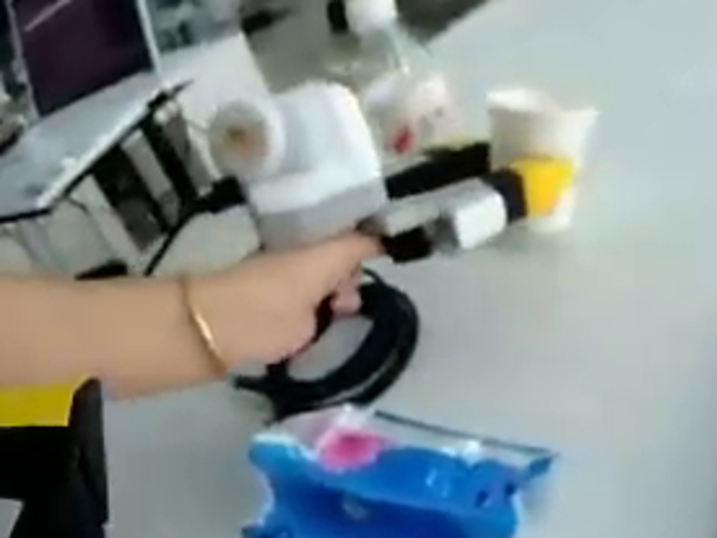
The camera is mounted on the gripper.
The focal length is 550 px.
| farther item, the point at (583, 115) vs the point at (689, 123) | the point at (689, 123) |
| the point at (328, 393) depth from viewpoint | 30.7 centimetres |
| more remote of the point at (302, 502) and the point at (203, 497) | the point at (203, 497) |
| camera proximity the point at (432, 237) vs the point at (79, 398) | the point at (79, 398) |
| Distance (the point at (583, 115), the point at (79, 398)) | 29.4 centimetres |
